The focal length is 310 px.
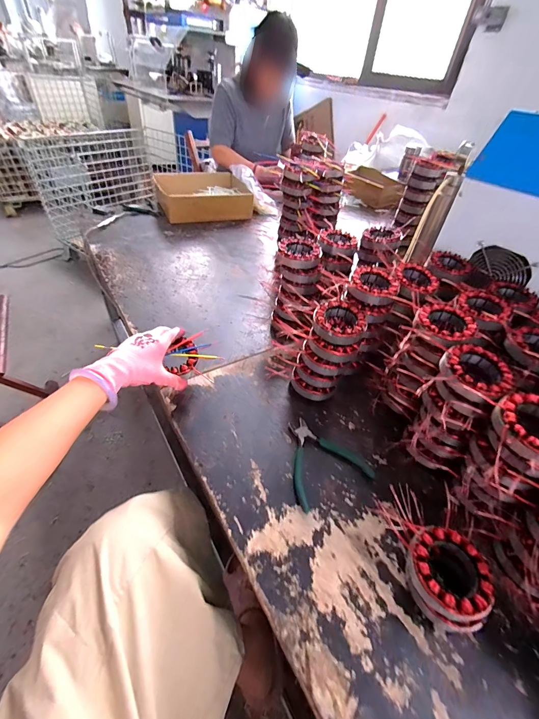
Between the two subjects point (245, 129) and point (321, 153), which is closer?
point (321, 153)

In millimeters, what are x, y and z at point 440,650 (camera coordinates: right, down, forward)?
(191, 324, 347)

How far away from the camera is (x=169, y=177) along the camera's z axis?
1.159m

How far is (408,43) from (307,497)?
7.610 ft

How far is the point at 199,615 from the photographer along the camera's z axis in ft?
1.313

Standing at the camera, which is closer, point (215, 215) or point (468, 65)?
point (215, 215)

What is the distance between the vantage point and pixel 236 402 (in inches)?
22.10

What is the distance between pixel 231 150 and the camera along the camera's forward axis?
1.338m

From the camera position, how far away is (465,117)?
174.5 cm

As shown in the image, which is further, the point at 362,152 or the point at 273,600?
the point at 362,152

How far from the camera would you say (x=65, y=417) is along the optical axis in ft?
1.192

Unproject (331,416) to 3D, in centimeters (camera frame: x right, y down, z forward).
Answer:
(11.3, 10.4, 56.8)

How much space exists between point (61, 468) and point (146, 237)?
802 millimetres

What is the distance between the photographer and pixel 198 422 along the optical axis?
525mm

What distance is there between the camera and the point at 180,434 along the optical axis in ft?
1.668

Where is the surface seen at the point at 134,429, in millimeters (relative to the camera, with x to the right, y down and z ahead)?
(-485, 250, 1121)

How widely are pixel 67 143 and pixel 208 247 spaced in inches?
67.39

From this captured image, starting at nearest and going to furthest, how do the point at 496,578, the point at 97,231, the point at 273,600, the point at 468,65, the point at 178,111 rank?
the point at 273,600, the point at 496,578, the point at 97,231, the point at 468,65, the point at 178,111

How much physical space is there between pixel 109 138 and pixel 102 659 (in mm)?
2539

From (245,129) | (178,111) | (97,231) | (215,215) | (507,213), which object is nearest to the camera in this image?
(507,213)

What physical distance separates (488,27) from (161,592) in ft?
8.051

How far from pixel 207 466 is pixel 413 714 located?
34.1 cm

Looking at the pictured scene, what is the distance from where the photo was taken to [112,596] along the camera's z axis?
354 mm
